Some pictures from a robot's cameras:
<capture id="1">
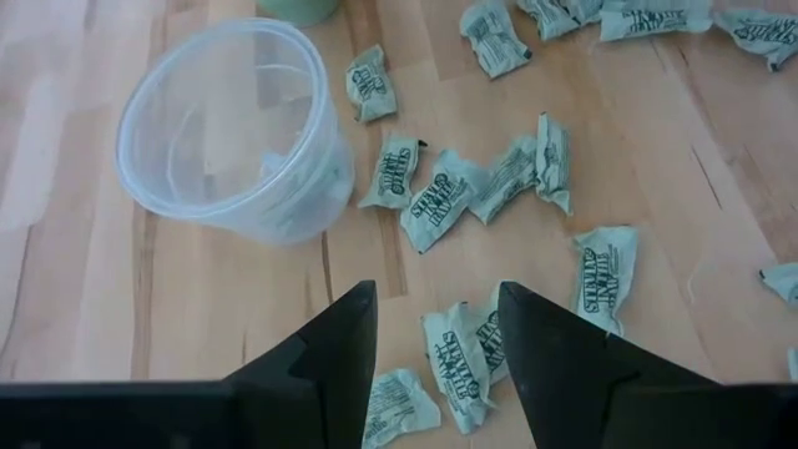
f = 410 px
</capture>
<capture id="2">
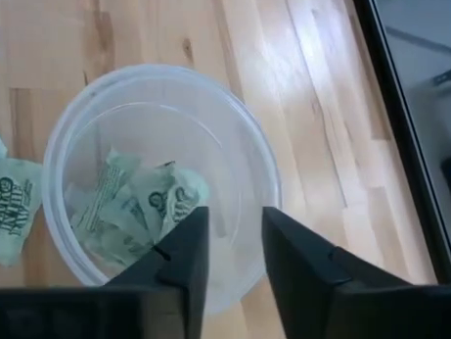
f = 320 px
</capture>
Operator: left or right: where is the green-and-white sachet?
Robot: left
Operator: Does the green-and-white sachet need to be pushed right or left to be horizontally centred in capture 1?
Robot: left
